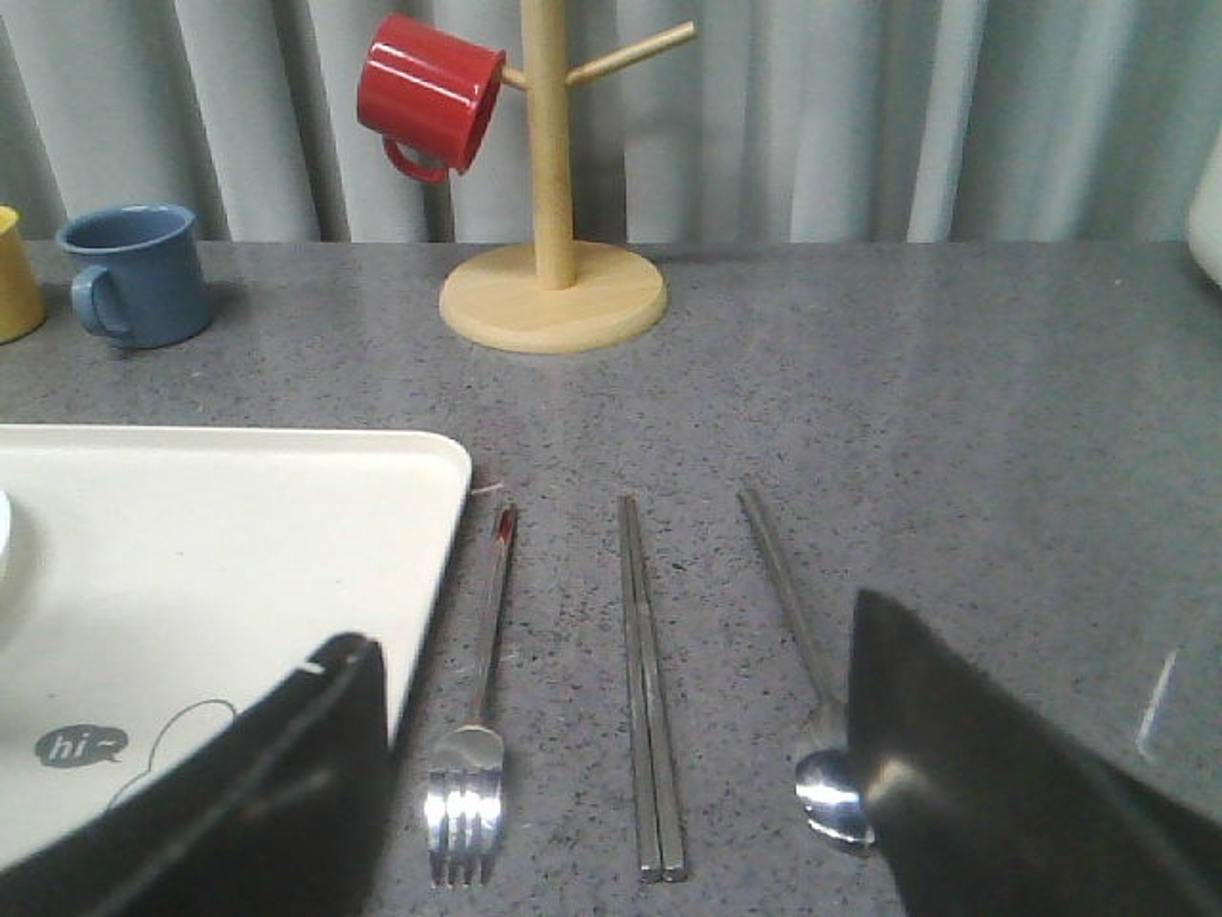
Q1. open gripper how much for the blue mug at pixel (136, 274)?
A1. 7.4 centimeters

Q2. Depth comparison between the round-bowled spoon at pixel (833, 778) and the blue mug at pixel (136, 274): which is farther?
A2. the blue mug

